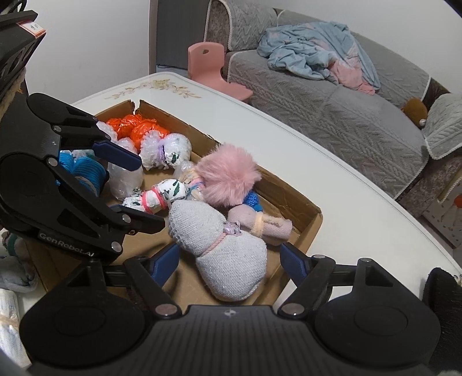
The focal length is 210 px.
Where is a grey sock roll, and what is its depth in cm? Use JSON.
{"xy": [233, 269], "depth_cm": 14.7}
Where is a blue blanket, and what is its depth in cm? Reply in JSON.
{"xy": [315, 50], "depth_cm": 89.6}
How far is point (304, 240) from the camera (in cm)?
16.7
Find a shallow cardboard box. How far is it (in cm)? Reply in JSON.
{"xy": [279, 199], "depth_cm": 22.3}
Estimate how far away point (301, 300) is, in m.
0.062
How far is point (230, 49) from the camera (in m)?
1.057
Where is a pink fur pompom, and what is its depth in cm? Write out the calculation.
Position in the image: (230, 174)
Edges: (221, 145), (237, 204)
Span in the image = √((237 - 221)² + (204 - 145)²) = 61 px
True span ≈ 6.2 cm
Depth = focal length · true span / span in the image = 210 · 6.2 / 61 = 21.3 cm
